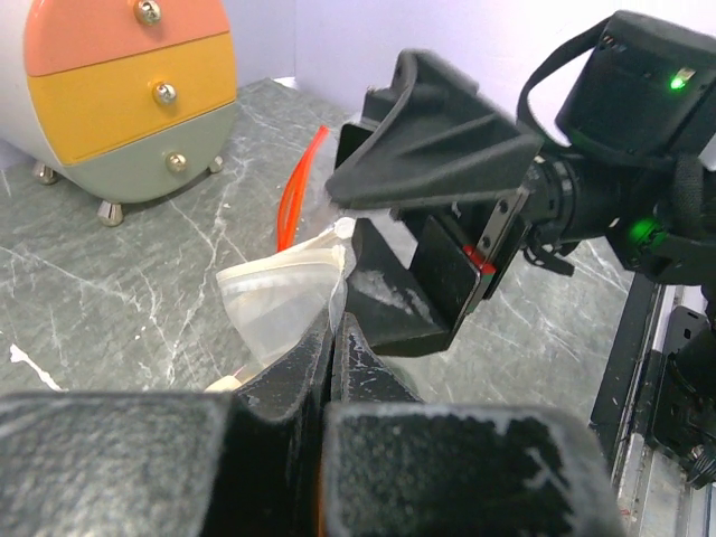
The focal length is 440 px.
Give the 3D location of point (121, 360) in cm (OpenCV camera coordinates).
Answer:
(-19.9, 7.5, 36.7)

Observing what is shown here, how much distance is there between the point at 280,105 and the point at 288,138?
0.12m

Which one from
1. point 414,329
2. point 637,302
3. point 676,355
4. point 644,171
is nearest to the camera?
point 414,329

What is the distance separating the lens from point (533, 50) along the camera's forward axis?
1.972 feet

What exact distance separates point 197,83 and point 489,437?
526 mm

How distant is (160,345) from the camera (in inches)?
15.05

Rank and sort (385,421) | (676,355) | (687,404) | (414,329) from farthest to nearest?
(676,355) > (687,404) > (414,329) > (385,421)

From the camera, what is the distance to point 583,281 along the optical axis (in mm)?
510

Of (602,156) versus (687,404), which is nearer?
(602,156)

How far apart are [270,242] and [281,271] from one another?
0.963 feet

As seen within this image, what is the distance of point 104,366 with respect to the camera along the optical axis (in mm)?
362

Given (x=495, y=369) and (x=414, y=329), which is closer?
(x=414, y=329)

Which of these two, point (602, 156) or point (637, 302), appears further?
point (637, 302)

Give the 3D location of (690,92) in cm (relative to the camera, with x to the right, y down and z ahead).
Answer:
(15.5, -8.3, 20.0)

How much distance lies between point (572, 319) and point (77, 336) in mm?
480

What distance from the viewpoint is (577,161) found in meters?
0.24

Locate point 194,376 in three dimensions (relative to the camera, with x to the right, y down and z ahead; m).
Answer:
(-0.136, 0.088, 0.364)

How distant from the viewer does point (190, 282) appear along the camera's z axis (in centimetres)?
44.0

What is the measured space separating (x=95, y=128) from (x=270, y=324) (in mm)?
323

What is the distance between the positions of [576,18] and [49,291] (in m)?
0.68

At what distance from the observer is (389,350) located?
21.4 centimetres

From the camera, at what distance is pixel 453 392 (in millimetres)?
382

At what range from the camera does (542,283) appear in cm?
49.8
